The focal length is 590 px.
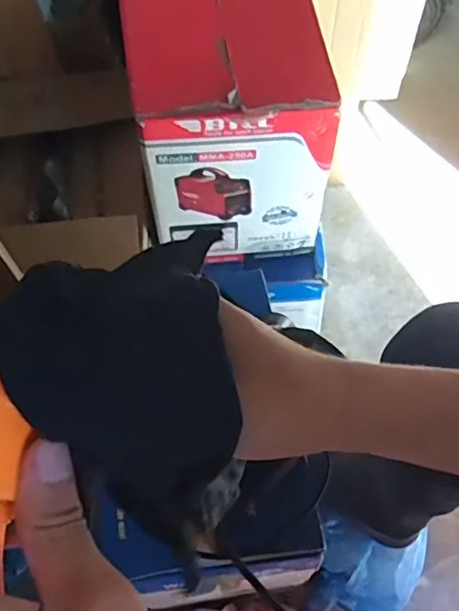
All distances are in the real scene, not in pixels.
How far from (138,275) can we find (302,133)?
1.606ft

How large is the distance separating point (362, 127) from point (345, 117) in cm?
4.8

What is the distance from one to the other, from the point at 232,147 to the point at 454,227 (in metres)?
0.828

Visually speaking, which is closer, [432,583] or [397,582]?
[397,582]

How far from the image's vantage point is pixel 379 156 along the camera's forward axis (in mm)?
1396

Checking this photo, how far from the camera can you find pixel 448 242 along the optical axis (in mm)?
1354

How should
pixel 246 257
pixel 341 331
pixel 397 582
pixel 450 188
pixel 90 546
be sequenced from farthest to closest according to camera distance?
1. pixel 450 188
2. pixel 341 331
3. pixel 246 257
4. pixel 397 582
5. pixel 90 546

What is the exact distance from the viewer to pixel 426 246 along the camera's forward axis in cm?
137.3

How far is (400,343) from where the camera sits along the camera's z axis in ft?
1.437

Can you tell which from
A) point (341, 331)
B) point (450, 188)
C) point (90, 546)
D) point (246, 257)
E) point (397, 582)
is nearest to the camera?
point (90, 546)

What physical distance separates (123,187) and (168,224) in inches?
5.26

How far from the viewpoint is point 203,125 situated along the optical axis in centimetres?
66.3

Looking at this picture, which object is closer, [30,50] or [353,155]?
[30,50]

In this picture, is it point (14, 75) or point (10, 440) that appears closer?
point (10, 440)

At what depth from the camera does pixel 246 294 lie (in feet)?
2.149

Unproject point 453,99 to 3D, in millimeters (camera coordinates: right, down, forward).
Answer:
(534, -492, 1413)

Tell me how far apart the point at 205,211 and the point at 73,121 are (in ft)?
1.169

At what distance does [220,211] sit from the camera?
2.590ft

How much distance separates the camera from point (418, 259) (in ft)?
4.542

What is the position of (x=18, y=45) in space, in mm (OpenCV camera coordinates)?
(-328, -403, 942)

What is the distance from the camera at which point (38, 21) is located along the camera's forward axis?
93.1 centimetres

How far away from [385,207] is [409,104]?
0.286 m

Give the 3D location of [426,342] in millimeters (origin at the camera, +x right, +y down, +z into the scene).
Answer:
(146, 28, 429)
